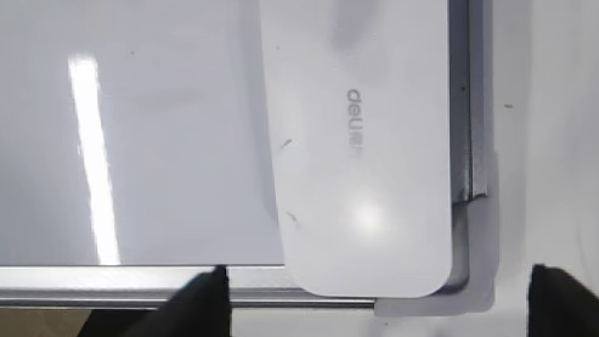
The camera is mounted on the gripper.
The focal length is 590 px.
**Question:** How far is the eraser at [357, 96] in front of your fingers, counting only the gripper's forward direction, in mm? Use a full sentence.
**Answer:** The remaining forward travel before the fingers are even with the eraser at [357, 96] is 87 millimetres.

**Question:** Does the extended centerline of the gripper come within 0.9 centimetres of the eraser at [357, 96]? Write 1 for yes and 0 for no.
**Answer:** 0

